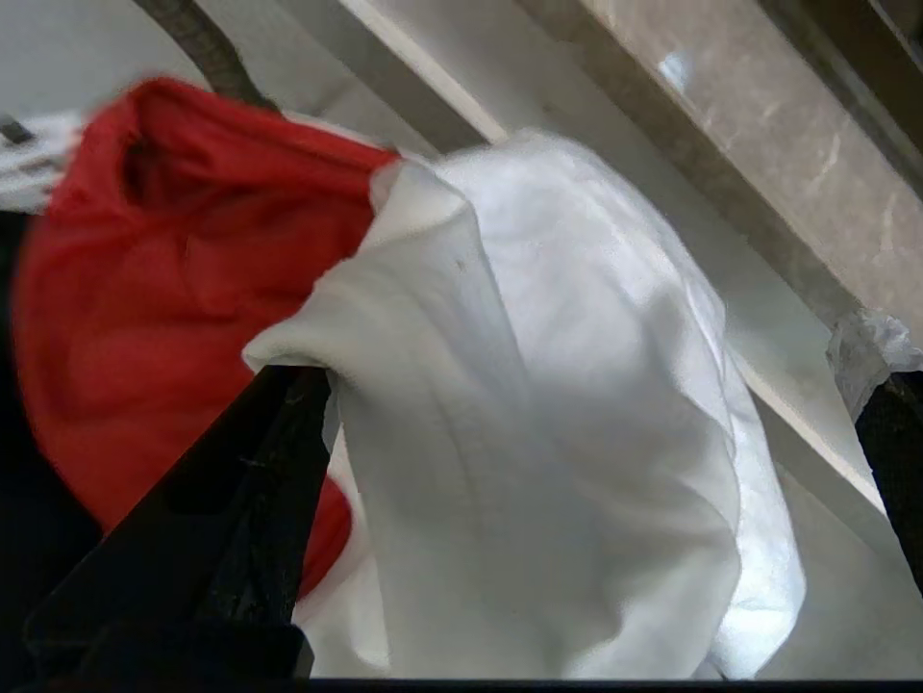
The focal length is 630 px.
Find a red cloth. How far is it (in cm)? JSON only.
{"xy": [168, 290], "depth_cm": 18.6}
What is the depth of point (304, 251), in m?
0.193
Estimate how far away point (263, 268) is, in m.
0.189
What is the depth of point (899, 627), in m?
0.747
